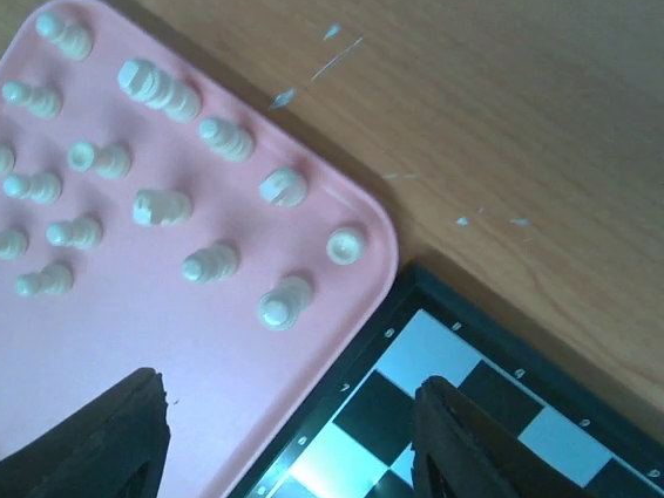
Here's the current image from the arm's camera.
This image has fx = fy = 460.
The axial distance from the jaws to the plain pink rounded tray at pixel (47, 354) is 0.12 m.
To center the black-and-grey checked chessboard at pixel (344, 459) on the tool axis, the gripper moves 0.02 m to the right and 0.11 m down.
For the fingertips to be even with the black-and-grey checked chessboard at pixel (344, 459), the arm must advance 0.07 m.
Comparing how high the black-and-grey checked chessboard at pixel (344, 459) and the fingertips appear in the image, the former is lower.
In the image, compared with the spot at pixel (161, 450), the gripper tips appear higher.
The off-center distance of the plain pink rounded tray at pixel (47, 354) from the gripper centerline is 0.13 m to the left.
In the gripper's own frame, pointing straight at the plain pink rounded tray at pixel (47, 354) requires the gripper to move down.
